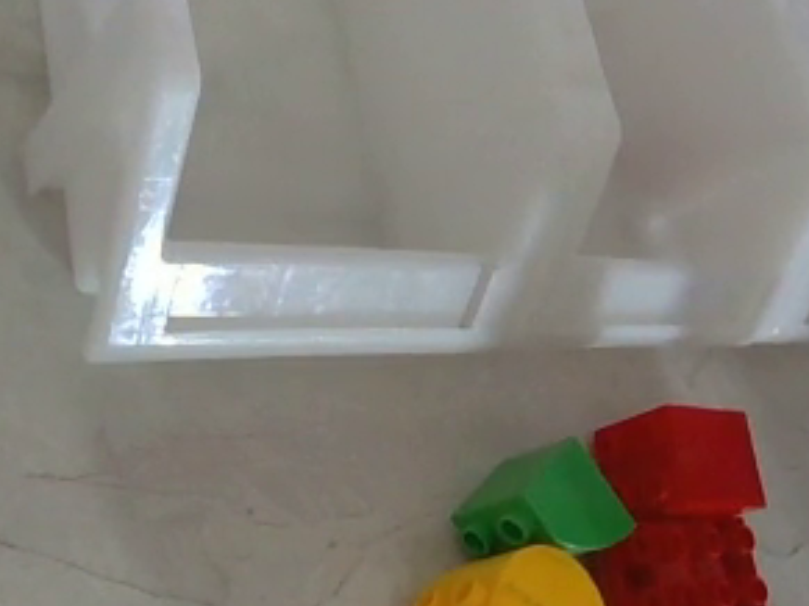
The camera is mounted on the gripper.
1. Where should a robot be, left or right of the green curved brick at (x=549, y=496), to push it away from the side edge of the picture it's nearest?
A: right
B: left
A
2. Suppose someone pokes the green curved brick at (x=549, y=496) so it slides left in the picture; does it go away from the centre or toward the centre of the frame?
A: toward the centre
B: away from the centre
A
